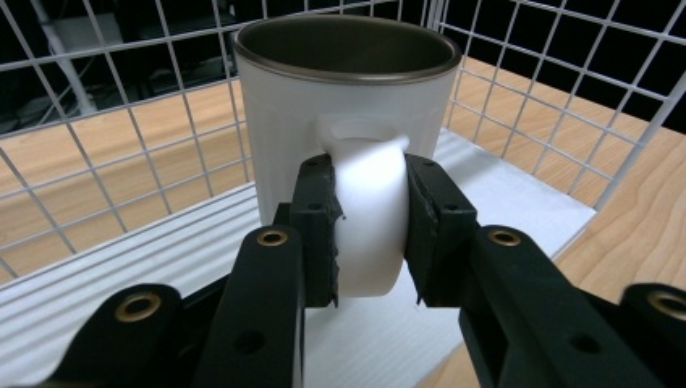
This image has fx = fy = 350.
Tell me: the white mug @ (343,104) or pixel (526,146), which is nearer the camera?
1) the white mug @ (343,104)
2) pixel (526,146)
1)
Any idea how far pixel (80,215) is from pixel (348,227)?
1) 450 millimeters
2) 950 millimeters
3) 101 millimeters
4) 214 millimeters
4)
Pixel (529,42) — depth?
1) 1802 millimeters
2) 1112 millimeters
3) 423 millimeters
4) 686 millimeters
4)
